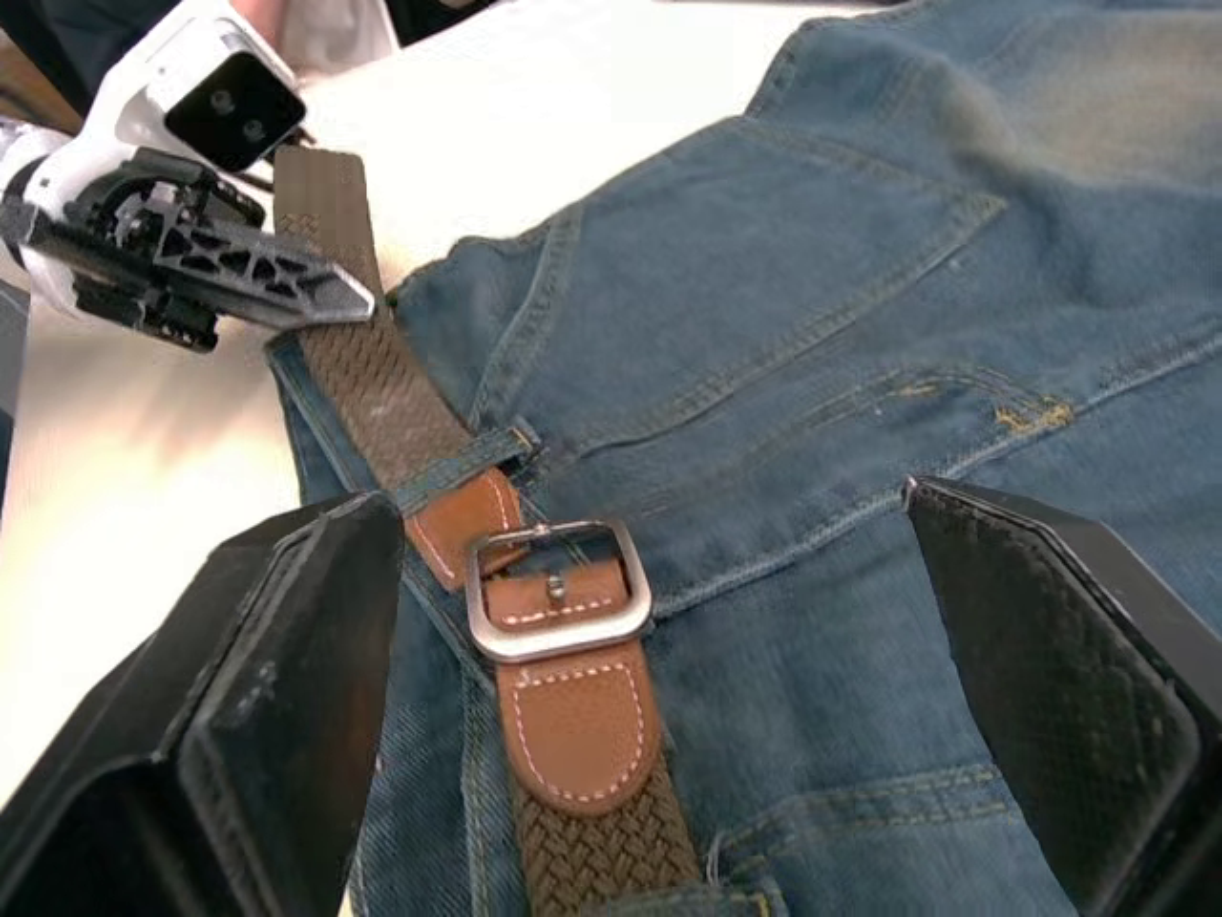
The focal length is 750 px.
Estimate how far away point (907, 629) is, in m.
0.175
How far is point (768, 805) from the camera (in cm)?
15.7
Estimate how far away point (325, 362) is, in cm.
24.4
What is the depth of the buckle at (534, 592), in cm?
16.9
